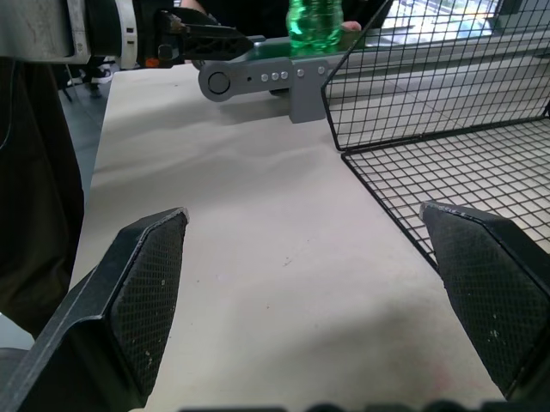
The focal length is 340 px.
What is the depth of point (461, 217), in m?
0.083
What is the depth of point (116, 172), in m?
0.328
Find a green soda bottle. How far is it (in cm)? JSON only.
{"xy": [314, 21], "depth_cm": 36.3}
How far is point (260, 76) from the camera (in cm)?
34.6
